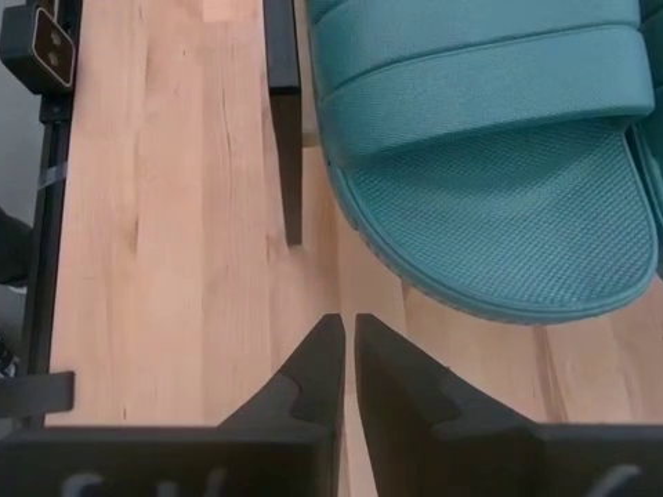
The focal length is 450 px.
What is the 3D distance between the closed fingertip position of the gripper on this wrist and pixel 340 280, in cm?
19.9

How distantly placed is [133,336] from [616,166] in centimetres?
28.3

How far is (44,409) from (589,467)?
0.319 m

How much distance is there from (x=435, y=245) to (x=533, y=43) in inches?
2.44

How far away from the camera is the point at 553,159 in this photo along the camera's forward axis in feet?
0.503

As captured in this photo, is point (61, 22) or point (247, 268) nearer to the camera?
point (247, 268)

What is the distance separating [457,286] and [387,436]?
68 millimetres

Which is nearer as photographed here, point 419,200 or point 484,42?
point 484,42

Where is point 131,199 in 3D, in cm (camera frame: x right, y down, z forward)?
(-14.6, -3.6, 32.1)

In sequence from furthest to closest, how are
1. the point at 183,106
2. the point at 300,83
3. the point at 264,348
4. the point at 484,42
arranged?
the point at 183,106
the point at 264,348
the point at 300,83
the point at 484,42

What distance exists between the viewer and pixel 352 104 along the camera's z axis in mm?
133

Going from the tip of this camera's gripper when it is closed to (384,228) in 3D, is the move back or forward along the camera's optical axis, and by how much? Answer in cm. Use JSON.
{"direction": "forward", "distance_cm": 3.3}

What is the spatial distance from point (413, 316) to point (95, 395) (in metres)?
0.216

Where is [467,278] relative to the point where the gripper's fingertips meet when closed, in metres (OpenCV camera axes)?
(0.035, -0.010, 0.027)

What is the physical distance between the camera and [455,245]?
14.2cm

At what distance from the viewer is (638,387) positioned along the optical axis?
0.970 ft

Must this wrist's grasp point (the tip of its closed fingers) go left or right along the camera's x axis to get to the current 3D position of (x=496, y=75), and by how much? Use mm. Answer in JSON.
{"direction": "right", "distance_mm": 39}

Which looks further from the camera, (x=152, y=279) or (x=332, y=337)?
(x=152, y=279)

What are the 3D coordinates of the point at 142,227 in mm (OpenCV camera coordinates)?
(-136, -15, 316)

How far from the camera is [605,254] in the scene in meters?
0.140

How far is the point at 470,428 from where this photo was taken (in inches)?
2.25

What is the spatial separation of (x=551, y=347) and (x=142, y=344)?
0.894 ft

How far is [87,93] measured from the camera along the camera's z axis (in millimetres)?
345

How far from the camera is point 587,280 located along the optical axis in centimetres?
13.7

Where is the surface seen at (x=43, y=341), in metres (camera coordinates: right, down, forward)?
(-0.194, 0.063, 0.290)

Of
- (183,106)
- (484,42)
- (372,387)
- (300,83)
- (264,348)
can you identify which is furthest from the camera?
(183,106)

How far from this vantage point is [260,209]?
0.322 meters
